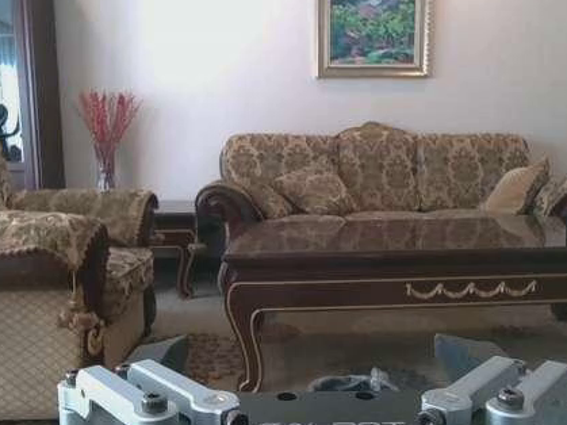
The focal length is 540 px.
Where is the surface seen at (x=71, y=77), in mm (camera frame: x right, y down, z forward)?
(-1458, -923, 3678)

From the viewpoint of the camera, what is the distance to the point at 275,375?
6.547 ft

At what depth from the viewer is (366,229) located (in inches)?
87.23

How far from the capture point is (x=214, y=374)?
6.588 ft

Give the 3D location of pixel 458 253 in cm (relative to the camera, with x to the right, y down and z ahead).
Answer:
(57.8, 13.8, 175.8)

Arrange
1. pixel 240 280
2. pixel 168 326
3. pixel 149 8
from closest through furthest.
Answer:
pixel 240 280 < pixel 168 326 < pixel 149 8

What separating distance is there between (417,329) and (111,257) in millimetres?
1414

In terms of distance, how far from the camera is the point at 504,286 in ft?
5.938

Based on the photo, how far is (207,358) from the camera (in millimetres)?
2173

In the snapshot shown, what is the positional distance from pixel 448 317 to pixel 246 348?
4.232ft

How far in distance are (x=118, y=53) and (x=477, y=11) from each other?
250.9cm

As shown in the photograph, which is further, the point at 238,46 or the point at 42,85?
the point at 238,46

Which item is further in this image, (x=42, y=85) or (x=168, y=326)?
(x=42, y=85)

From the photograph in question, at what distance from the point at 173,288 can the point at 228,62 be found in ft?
5.230

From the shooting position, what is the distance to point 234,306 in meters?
1.775

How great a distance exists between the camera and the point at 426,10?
370.1 centimetres

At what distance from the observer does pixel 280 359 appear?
2.150 meters

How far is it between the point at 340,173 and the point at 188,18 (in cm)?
149.0

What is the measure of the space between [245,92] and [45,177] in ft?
4.722

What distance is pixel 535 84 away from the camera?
3.808m

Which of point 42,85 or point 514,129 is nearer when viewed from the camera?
point 42,85

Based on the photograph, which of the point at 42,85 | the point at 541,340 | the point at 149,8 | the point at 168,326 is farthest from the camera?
the point at 149,8

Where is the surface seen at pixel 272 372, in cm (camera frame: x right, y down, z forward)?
(-4.1, 61.5, 202.7)
